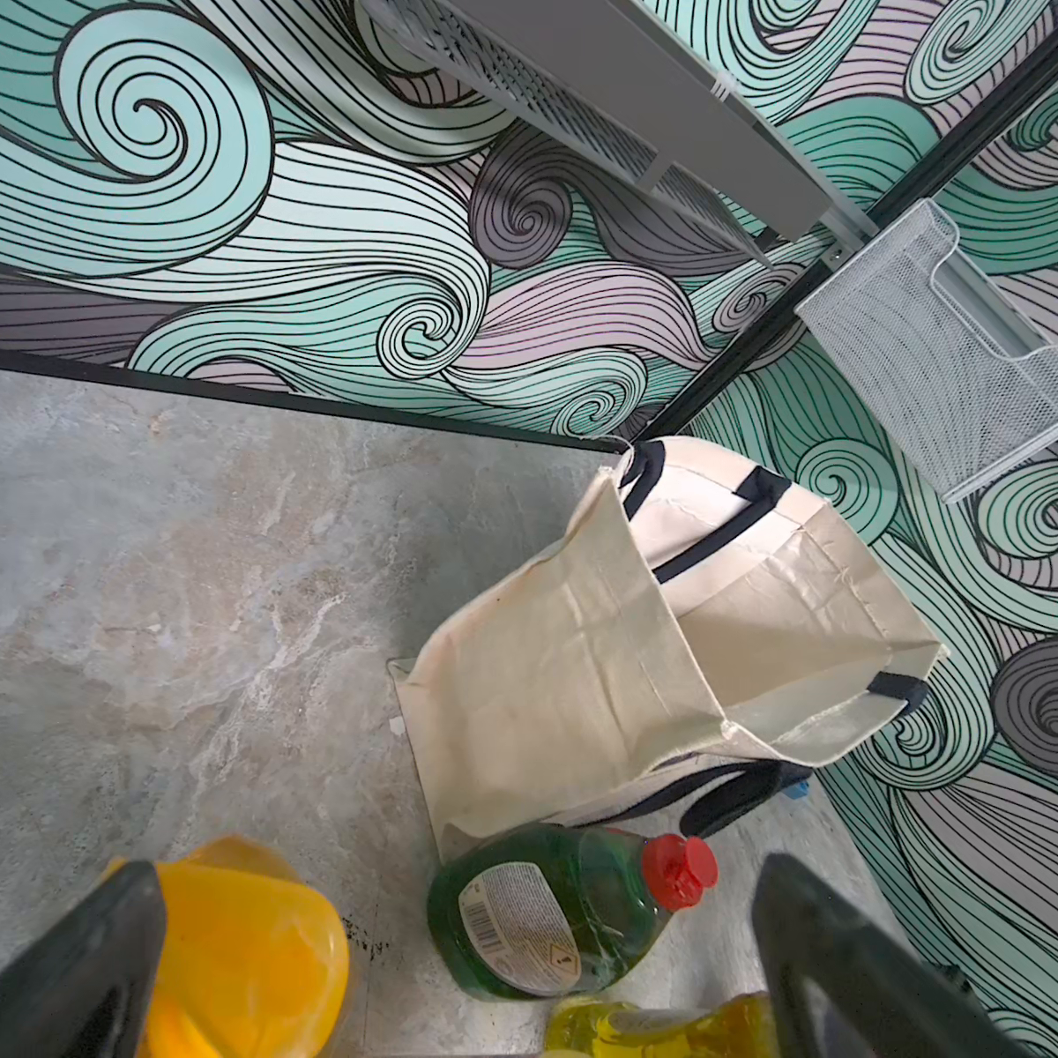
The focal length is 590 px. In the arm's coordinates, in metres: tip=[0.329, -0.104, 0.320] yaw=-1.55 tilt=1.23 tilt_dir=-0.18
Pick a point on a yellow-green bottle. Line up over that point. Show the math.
Yellow-green bottle: pixel (594, 1026)
Going straight down, the gripper lands at: (346, 927)
Offset right in the picture ≈ 0.256 m
Offset up in the picture ≈ 0.003 m
Picture right, in the arm's axes = (cos(yaw), sin(yaw)) = (cos(-1.55), sin(-1.55)) = (0.021, -1.000)
Picture up, in the arm's axes = (-sin(yaw), cos(yaw)) = (1.000, 0.021)
Move = offset right × picture right + offset up × picture up = 0.256 × (0.021, -1.000) + 0.003 × (1.000, 0.021) = (0.008, -0.256) m
Target = tip + move = (0.329, -0.104) + (0.008, -0.256) = (0.337, -0.360) m
Length of the move = √(0.008² + (-0.256)²) = 0.256 m
Lined up before the move (within 0.02 m)? 0.256 ≥ 0.02, so no
